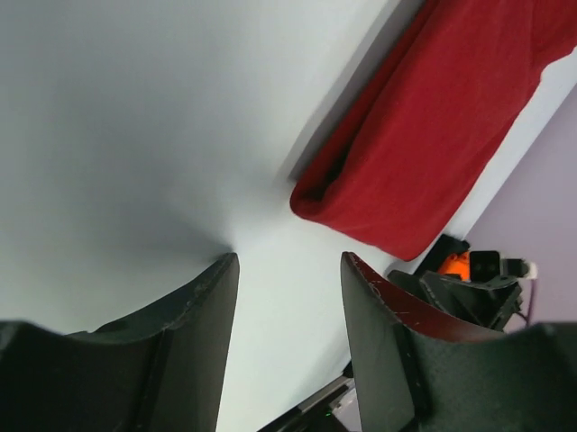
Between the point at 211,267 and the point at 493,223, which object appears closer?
the point at 211,267

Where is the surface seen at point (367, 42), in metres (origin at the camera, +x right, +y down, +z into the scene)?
(0.029, -0.064, 0.132)

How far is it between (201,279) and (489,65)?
18.5 cm

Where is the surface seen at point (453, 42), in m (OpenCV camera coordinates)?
(0.068, -0.070, 0.145)

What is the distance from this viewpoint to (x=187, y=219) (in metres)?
0.12

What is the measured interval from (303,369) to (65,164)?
1.057 ft

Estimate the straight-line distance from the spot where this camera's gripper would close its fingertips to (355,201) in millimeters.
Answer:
44

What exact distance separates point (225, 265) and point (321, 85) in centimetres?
7.3

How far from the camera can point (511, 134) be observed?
1.474 ft

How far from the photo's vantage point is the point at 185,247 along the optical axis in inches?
4.85

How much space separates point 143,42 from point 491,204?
765 millimetres

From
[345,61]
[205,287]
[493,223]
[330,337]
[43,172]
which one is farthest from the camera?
[493,223]

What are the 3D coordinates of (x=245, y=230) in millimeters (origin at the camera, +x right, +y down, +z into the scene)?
(-18, 7, 144)

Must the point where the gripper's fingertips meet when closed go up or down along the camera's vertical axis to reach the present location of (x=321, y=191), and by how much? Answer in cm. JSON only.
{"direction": "up", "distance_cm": 2.8}

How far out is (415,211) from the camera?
0.25 m

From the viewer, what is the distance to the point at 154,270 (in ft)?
0.39

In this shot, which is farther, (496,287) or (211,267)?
(496,287)

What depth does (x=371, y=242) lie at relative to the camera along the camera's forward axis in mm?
243

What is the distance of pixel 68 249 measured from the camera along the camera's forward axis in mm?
91

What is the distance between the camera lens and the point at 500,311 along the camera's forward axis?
0.35 m

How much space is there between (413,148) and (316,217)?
0.07 m

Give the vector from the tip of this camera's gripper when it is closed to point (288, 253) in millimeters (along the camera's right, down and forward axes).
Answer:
(2, 3, 34)

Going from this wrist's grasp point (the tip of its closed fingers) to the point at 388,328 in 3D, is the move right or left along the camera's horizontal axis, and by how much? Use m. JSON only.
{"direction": "right", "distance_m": 0.024}

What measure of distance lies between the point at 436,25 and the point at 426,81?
2.2 centimetres

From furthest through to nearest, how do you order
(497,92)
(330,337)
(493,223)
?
1. (493,223)
2. (330,337)
3. (497,92)

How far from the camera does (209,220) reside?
0.411ft

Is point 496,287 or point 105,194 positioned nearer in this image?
point 105,194
